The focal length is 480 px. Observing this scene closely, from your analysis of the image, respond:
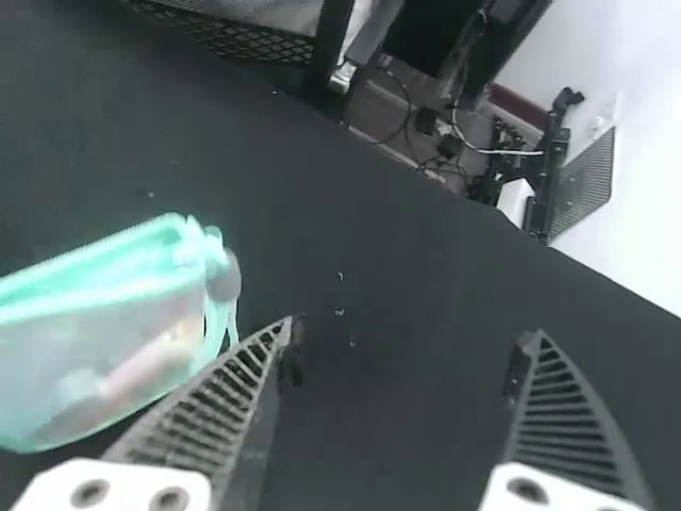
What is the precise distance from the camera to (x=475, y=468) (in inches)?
15.30

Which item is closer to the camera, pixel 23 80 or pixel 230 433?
pixel 230 433

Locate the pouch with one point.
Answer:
[96,318]

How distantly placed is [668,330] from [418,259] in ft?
0.902

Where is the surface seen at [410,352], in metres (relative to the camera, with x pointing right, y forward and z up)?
(0.066, 0.419, -0.091)

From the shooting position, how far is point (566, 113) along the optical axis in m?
1.461

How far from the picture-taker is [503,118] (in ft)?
4.978

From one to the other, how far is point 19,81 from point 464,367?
479 millimetres

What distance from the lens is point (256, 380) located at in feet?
0.343

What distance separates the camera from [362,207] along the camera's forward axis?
47.5 cm

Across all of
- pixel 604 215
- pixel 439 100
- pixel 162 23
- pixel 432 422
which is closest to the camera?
pixel 432 422

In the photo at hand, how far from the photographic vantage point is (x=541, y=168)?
1299 mm

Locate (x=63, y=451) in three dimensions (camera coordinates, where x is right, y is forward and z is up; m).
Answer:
(-0.175, 0.313, -0.131)

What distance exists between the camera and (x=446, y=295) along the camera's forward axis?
1.486ft

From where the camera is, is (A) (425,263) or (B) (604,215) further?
(B) (604,215)

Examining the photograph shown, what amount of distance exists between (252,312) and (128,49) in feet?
1.001

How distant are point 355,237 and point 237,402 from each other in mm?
364

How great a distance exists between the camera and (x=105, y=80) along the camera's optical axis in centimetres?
46.8
